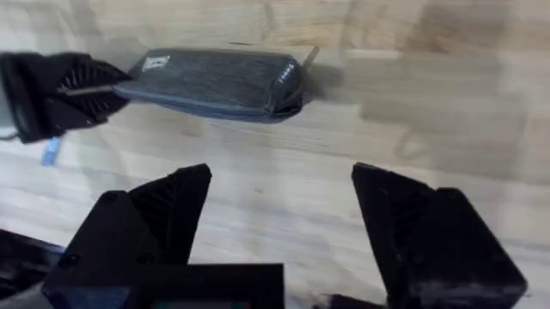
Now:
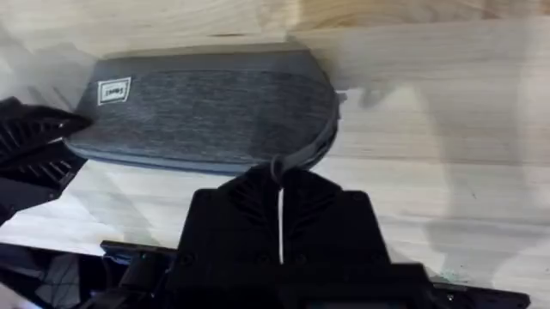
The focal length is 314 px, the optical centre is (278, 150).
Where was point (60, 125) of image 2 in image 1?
[114, 75]
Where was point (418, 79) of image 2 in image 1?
[357, 89]
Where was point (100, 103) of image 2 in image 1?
[144, 70]
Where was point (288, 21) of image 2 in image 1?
[278, 38]
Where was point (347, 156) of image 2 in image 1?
[308, 151]
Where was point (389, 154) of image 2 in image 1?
[339, 151]
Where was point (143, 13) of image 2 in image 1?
[190, 22]
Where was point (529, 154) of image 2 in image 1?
[437, 160]
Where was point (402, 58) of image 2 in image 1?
[347, 72]
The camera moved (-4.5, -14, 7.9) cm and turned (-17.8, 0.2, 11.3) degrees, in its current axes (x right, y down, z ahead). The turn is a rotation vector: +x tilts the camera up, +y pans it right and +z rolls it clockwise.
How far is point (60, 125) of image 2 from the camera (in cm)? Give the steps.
Same point in image 1: (114, 75)
Lens distortion: small
Without the rotation = (114, 75) rotated by (17.8, -0.2, -11.3) degrees = (70, 1)
Shift in y = 1 - 125 = -124 px
Pixels from centre = 1 - 150 = -149 px
Depth = (focal length × move down - pixels from centre × move ahead) / shift = (314 × (-14) - (-149) × 7.9) / (-124) = (-4396 - (-1177.1)) / (-124) = -3218.9 / (-124) = 26.0 cm
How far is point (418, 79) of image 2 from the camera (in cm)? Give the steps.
Same point in image 1: (357, 89)
Lens distortion: small
Without the rotation = (357, 89) rotated by (17.8, -0.2, -11.3) degrees = (340, -39)
Shift in y = -39 - 79 = -118 px
Pixels from centre = -39 - 150 = -189 px
Depth = (focal length × move down - pixels from centre × move ahead) / shift = (314 × (-14) - (-189) × 7.9) / (-118) = (-4396 - (-1493.1)) / (-118) = -2902.9 / (-118) = 24.6 cm
